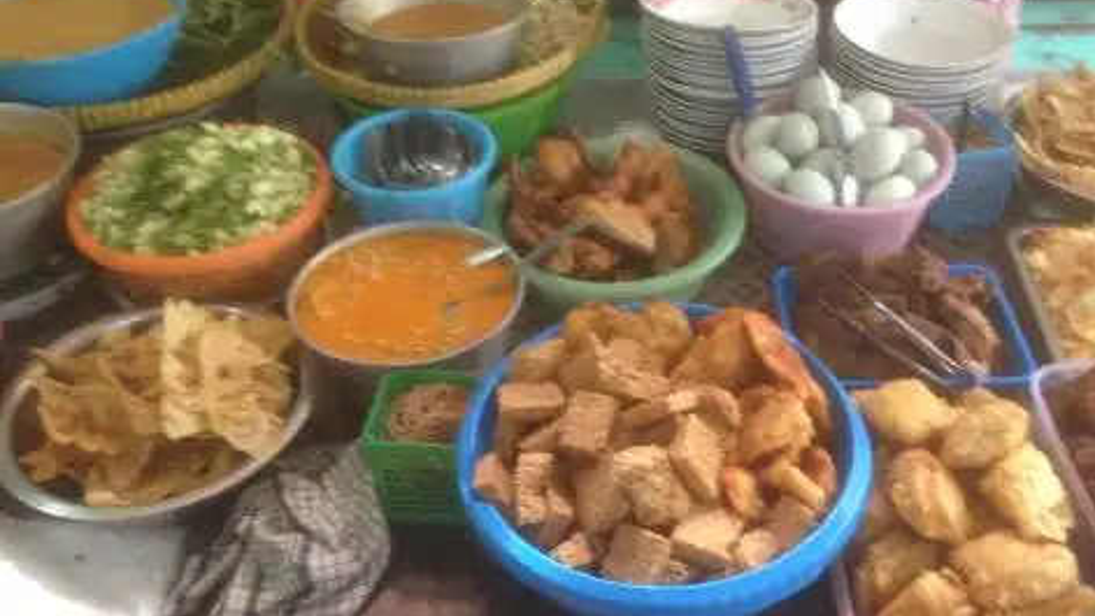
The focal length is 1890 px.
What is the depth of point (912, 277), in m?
1.873
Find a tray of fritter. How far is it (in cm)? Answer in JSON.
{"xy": [963, 540], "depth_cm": 165.9}
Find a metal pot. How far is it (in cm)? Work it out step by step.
Position in the image: (452, 359)
Endpoints: (284, 310), (517, 317)
Size in the image = sqrt((517 - 284)^2 + (317 - 310)^2) = 233 px
Actual size ≈ 21.7 cm
Distance from the camera = focal length * actual size / size in the image = 1890 * 21.7 / 233 = 176.0 cm
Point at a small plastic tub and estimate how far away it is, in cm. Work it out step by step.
Position in the image: (670, 598)
Endpoints: (480, 538), (852, 533)
Size in the image = sqrt((852 - 480)^2 + (538 - 533)^2) = 372 px
Actual size ≈ 31.1 cm
Distance from the camera = focal length * actual size / size in the image = 1890 * 31.1 / 372 = 158.0 cm
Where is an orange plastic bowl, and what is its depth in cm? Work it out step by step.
Position in the image: (212, 268)
Endpoints: (89, 261), (321, 242)
Size in the image = sqrt((321 - 89)^2 + (261 - 242)^2) = 233 px
Actual size ≈ 23.1 cm
Distance from the camera = focal length * actual size / size in the image = 1890 * 23.1 / 233 = 187.4 cm
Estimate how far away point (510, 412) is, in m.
1.672
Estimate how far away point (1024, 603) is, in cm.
161.2
